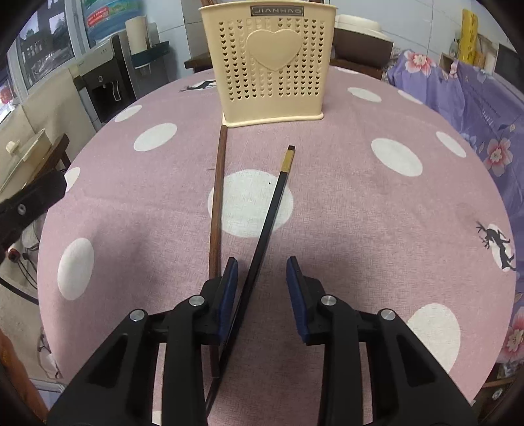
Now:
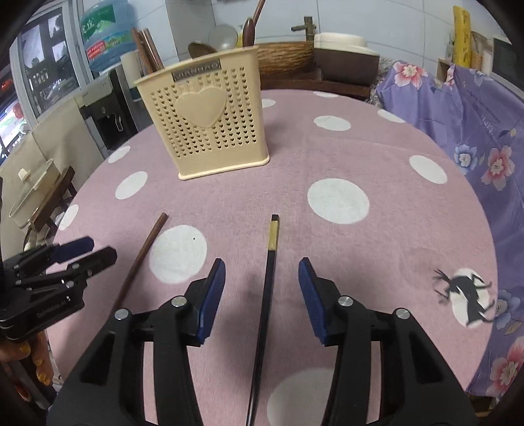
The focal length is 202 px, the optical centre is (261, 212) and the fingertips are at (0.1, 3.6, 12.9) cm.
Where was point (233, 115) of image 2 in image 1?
[302, 64]
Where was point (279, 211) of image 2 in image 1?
[354, 160]
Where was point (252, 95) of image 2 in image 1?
[325, 48]
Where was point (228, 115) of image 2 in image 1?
[298, 62]
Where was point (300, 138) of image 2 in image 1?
[343, 102]
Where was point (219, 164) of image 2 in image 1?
[275, 112]
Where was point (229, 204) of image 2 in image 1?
[300, 151]
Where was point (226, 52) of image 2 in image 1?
[309, 2]
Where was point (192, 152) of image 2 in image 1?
[248, 96]
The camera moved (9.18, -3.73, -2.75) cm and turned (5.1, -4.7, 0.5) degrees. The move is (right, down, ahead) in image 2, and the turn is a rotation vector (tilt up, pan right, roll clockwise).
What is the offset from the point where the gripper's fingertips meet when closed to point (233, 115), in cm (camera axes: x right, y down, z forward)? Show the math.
In image 1: (302, 64)
Lens distortion: too large to triangulate
Depth ≈ 21.2 cm
Right of the camera ≈ -3.3 cm
Down from the camera ≈ -11.1 cm
Offset = (right, down, depth) − fingertips = (-3.3, -11.1, 21.2) − (0.1, 3.6, 12.9) = (-3.4, -14.7, 8.3) cm
Between the fingers? no
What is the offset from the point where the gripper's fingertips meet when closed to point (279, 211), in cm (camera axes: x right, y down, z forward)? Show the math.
In image 1: (354, 160)
Lens distortion: too large to triangulate
Depth ≈ 21.2 cm
Right of the camera = (x − centre x) × depth ÷ focal length = (279 − 261) × 21.2 ÷ 202 = 1.9 cm
Down from the camera = (y − centre y) × depth ÷ focal length = (211 − 212) × 21.2 ÷ 202 = -0.1 cm
Offset = (right, down, depth) − fingertips = (1.9, -0.1, 21.2) − (0.1, 3.6, 12.9) = (1.8, -3.7, 8.3) cm
Between the fingers? no
